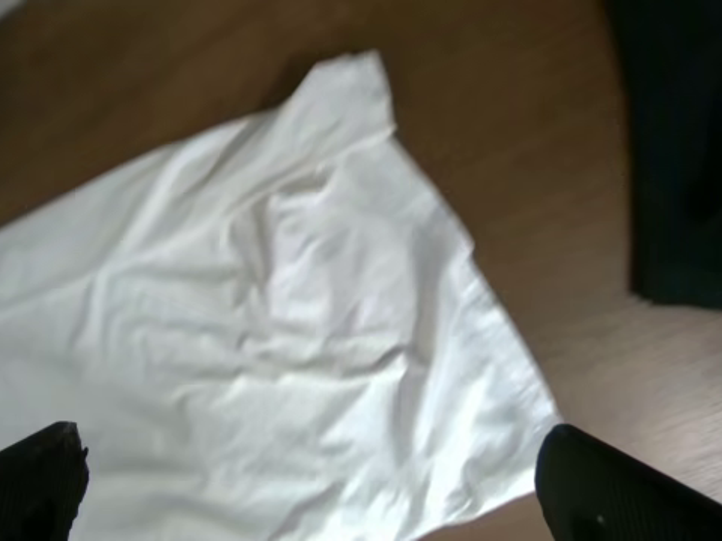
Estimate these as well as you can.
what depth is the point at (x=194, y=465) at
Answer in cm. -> 36.8 cm
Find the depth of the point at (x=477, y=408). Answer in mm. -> 351 mm
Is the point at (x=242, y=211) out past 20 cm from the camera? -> yes
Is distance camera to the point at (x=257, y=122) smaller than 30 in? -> yes
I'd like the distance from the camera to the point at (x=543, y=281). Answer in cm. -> 34.7 cm
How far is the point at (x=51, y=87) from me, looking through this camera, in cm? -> 36.3 cm
